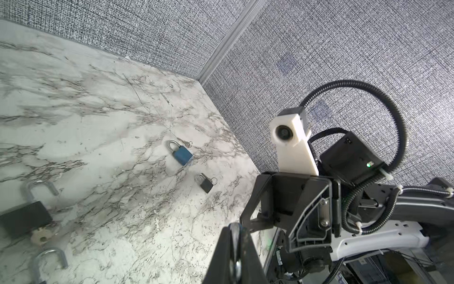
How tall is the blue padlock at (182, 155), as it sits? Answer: Its top is 0.6 in up.
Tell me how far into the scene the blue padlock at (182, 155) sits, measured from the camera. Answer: About 16.4 in from the camera.
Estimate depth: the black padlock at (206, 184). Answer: Somewhere near 16.8 in.
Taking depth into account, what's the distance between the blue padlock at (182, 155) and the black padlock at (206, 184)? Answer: It comes to 3.8 in.
